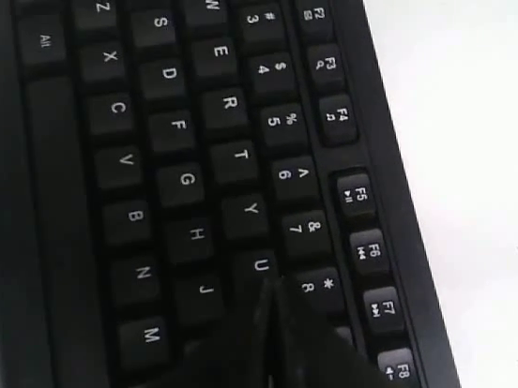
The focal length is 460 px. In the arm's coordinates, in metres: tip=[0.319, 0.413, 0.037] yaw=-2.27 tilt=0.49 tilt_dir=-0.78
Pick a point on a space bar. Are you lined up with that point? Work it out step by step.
Space bar: pixel (63, 216)
Going straight down, the gripper lands at: (265, 323)
Error right in the image ≈ -0.066 m
Error up in the image ≈ 0.033 m
Image right, in the arm's axes = (cos(yaw), sin(yaw)) = (cos(-2.27), sin(-2.27)) = (-0.644, -0.765)
Image up, in the arm's axes = (-sin(yaw), cos(yaw)) = (0.765, -0.644)
Move = error right × image right + error up × image up = -0.066 × (-0.644, -0.765) + 0.033 × (0.765, -0.644) = (0.068, 0.029) m
Target = tip + move = (0.319, 0.413) + (0.068, 0.029) = (0.387, 0.442) m
Length of the move = √(0.068² + 0.029²) = 0.074 m
Lined up (within 0.02 m)? 0.074 ≥ 0.02, so no
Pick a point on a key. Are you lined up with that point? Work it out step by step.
Key: pixel (244, 213)
Going straight down, the gripper lands at: (265, 323)
Error right in the image ≈ -0.007 m
Error up in the image ≈ 0.036 m
Image right, in the arm's axes = (cos(yaw), sin(yaw)) = (cos(-2.27), sin(-2.27)) = (-0.644, -0.765)
Image up, in the arm's axes = (-sin(yaw), cos(yaw)) = (0.765, -0.644)
Move = error right × image right + error up × image up = -0.007 × (-0.644, -0.765) + 0.036 × (0.765, -0.644) = (0.032, -0.018) m
Target = tip + move = (0.319, 0.413) + (0.032, -0.018) = (0.351, 0.395) m
Length of the move = √(0.032² + (-0.018)²) = 0.037 m
Lined up (within 0.02 m)? 0.037 ≥ 0.02, so no
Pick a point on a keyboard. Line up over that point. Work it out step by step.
Keyboard: pixel (182, 152)
Going straight down, the gripper lands at: (265, 323)
Error right in the image ≈ -0.029 m
Error up in the image ≈ 0.056 m
Image right, in the arm's axes = (cos(yaw), sin(yaw)) = (cos(-2.27), sin(-2.27)) = (-0.644, -0.765)
Image up, in the arm's axes = (-sin(yaw), cos(yaw)) = (0.765, -0.644)
Move = error right × image right + error up × image up = -0.029 × (-0.644, -0.765) + 0.056 × (0.765, -0.644) = (0.062, -0.014) m
Target = tip + move = (0.319, 0.413) + (0.062, -0.014) = (0.381, 0.399) m
Length of the move = √(0.062² + (-0.014)²) = 0.064 m
Lined up before the move (within 0.02 m)? 0.064 ≥ 0.02, so no
